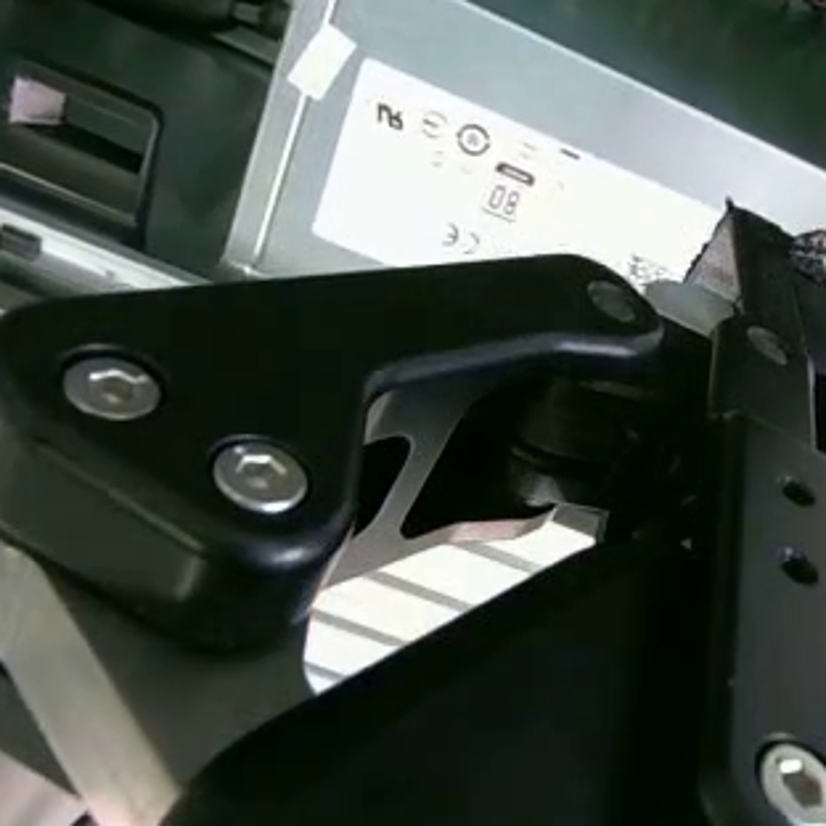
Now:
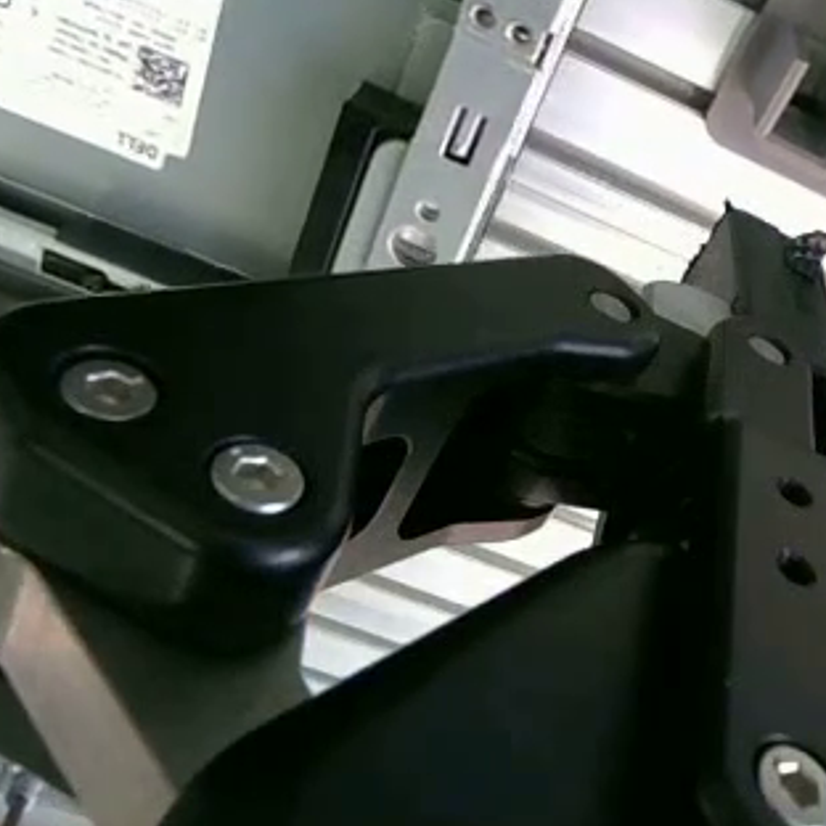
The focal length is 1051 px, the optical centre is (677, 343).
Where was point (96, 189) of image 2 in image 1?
hidden
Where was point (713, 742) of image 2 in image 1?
on the gripper
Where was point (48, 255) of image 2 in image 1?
hidden
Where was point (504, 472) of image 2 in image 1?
on the gripper
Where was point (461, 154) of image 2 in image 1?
out of view
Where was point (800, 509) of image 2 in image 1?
on the gripper
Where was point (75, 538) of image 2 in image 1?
on the gripper
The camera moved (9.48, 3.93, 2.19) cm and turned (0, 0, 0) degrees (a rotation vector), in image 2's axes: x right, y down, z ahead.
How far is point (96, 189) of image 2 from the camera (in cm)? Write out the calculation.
Match in image 1: hidden, so can't triangulate
Depth ≈ 21.9 cm
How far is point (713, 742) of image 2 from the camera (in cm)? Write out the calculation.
Match in image 1: it moves with the camera, so can't triangulate
Depth ≈ 6.5 cm
